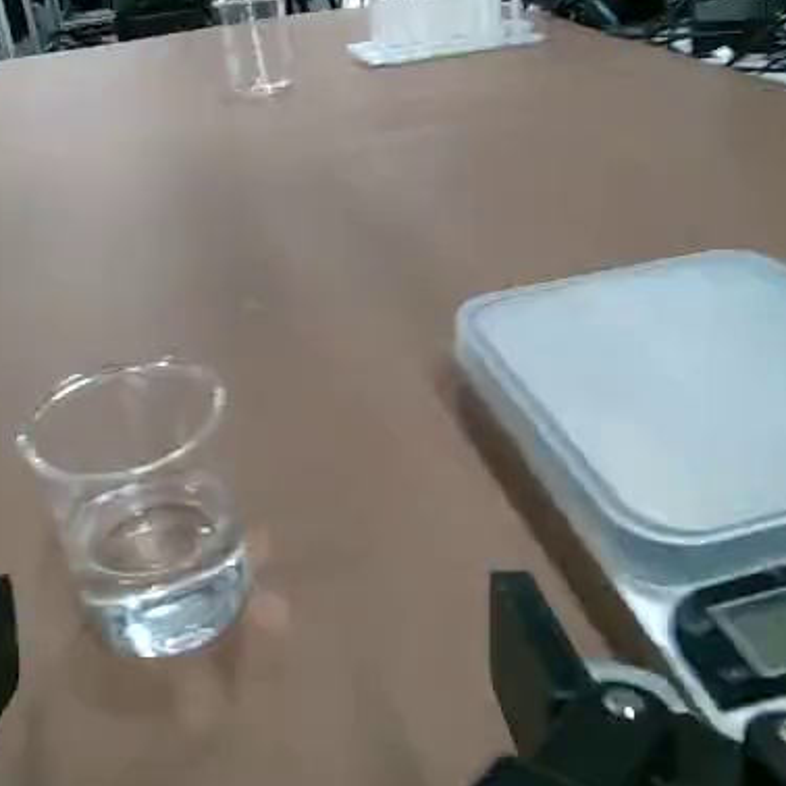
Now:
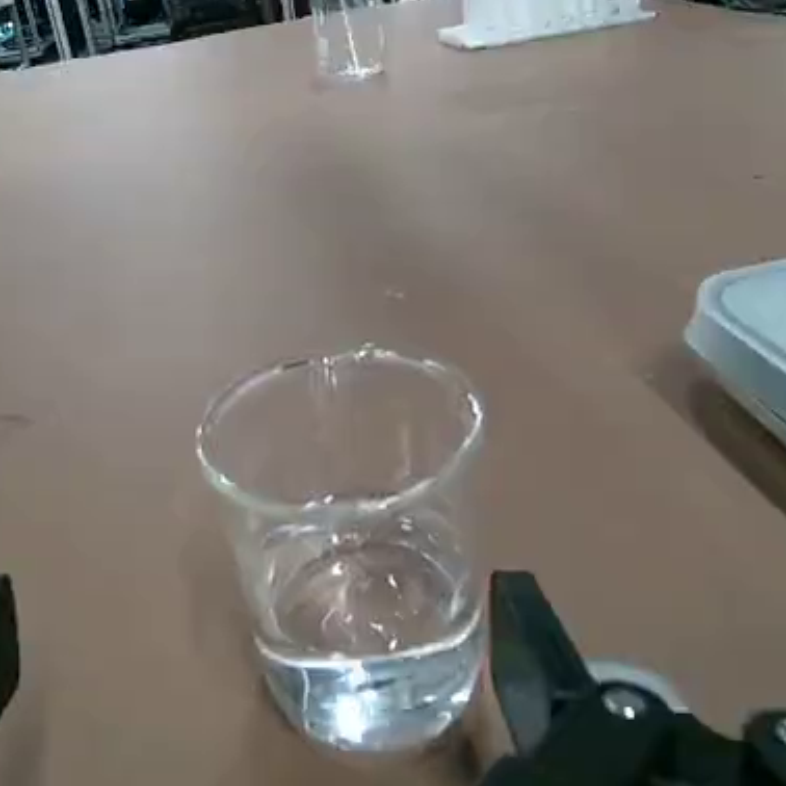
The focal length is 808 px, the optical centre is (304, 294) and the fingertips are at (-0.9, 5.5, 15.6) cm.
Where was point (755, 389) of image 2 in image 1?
[486, 393]
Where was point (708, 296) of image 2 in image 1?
[464, 316]
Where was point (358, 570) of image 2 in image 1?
[161, 525]
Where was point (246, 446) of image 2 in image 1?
[66, 436]
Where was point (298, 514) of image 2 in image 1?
[107, 485]
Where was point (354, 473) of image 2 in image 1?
[147, 452]
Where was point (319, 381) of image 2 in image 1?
[127, 385]
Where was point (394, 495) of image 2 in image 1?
[153, 464]
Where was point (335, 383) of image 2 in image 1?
[141, 386]
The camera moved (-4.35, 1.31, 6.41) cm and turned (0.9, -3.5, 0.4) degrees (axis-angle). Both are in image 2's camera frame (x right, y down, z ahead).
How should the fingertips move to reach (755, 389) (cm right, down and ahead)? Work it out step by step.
Match in image 1: (486, 393)
Lens distortion: small
Without the rotation = (486, 393) rotated by (-0.9, 3.5, -0.4) degrees = (540, 406)
Parallax in x = 540 − 755 = -215 px
Pixels from centre = 540 − 304 = 236 px
Depth = (focal length × move right − pixels from centre × move ahead) / parallax = (808 × (-4.35) − 236 × 6.41) / (-215) = (-3514.8 − 1512.76) / (-215) = -5027.56 / (-215) = 23.4 cm
Right of the camera = (x − centre x) × depth / focal length = (755 − 304) × 23.4 / 808 = 13.1 cm
Down from the camera = (y − centre y) × depth / focal length = (389 − 294) × 23.4 / 808 = 2.8 cm
Offset = (right, down, depth) − fingertips = (13.1, 2.8, 23.4) − (-0.9, 5.5, 15.6) = (14.0, -2.7, 7.8) cm
Would the fingertips close on that exact spot? no
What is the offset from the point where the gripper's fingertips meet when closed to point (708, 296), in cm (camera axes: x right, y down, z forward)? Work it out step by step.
Match in image 1: (464, 316)
Lens distortion: small
Without the rotation = (464, 316) rotated by (-0.9, 3.5, -0.4) degrees = (516, 328)
Parallax in x = 516 − 708 = -192 px
Pixels from centre = 516 − 304 = 212 px
Depth = (focal length × move right − pixels from centre × move ahead) / parallax = (808 × (-4.35) − 212 × 6.41) / (-192) = (-3514.8 − 1358.92) / (-192) = -4873.72 / (-192) = 25.4 cm
Right of the camera = (x − centre x) × depth / focal length = (708 − 304) × 25.4 / 808 = 12.7 cm
Down from the camera = (y − centre y) × depth / focal length = (296 − 294) × 25.4 / 808 = 0.1 cm
Offset = (right, down, depth) − fingertips = (12.7, 0.1, 25.4) − (-0.9, 5.5, 15.6) = (13.6, -5.4, 9.8) cm
Would the fingertips close on that exact spot? no
